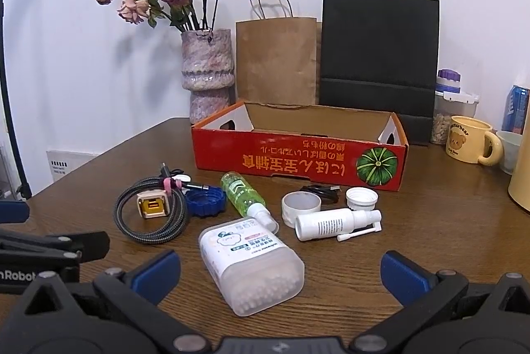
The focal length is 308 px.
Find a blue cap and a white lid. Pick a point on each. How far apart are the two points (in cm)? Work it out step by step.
Blue cap: pixel (204, 202), depth ≈ 37.0 cm
White lid: pixel (362, 198), depth ≈ 38.5 cm
Gap across the image ≈ 19.7 cm
Depth gap = 38.5 - 37.0 = 1.5 cm
Total distance = √(gap across the image² + depth gap²) = √(19.7² + 1.5²) = 19.8 cm
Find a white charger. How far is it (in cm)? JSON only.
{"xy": [153, 212], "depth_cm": 36.6}
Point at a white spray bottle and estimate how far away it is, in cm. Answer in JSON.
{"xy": [337, 222], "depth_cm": 32.4}
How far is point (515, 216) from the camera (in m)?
0.36
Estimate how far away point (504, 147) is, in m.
0.48
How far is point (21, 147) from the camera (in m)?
1.17
